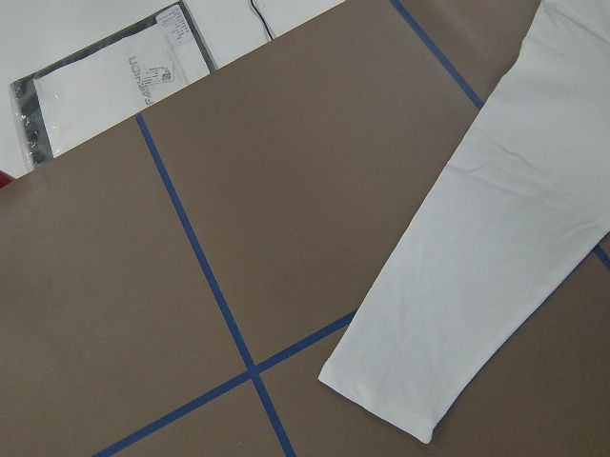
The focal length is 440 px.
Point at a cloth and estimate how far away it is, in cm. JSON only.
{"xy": [516, 209], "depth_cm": 51.3}
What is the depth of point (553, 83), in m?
0.555
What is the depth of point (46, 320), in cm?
55.8
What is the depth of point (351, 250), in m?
0.528
